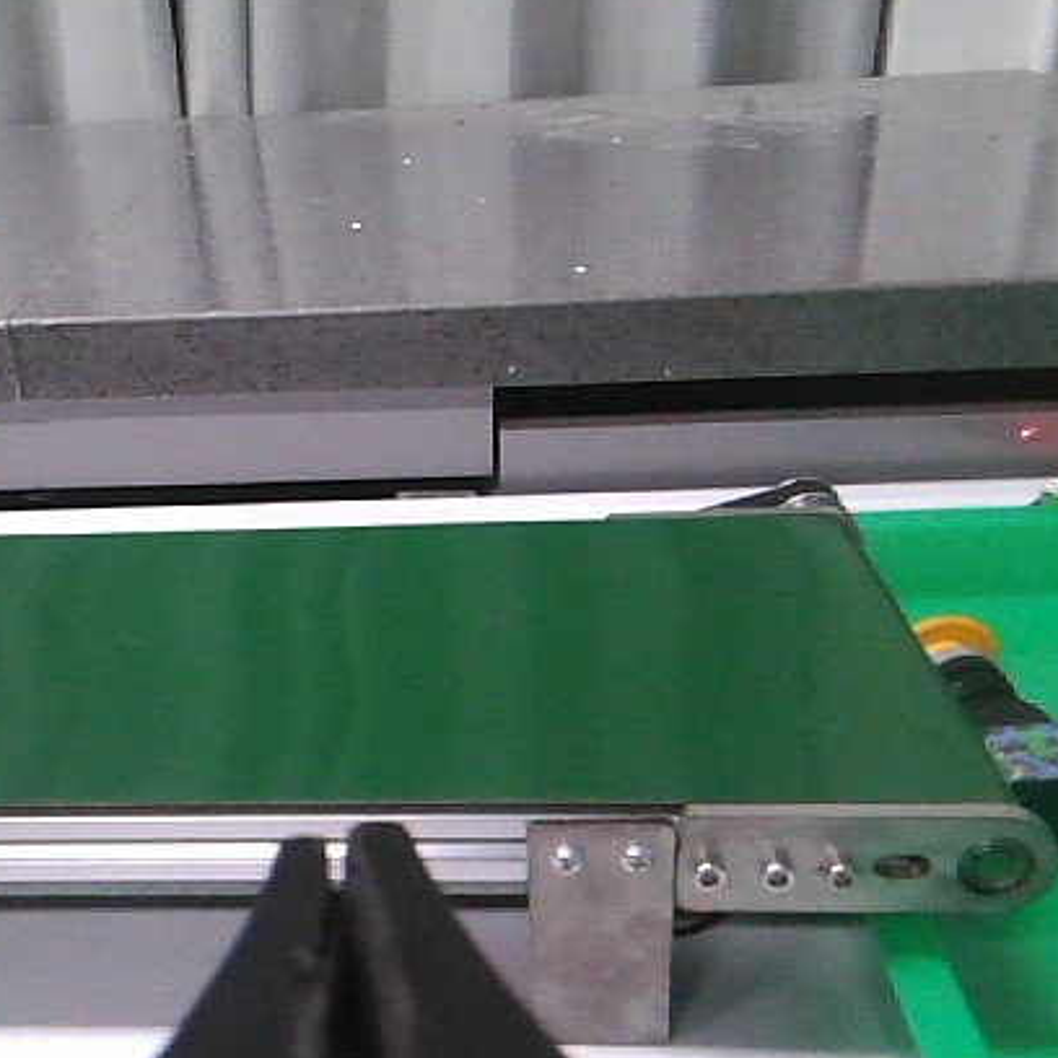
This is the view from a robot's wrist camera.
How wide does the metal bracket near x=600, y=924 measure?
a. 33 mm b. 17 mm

a

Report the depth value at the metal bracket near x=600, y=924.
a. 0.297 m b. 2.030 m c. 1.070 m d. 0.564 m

a

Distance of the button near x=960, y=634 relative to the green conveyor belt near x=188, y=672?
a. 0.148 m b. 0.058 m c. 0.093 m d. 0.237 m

d

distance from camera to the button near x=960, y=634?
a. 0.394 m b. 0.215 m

a

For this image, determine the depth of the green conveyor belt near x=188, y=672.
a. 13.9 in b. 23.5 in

a

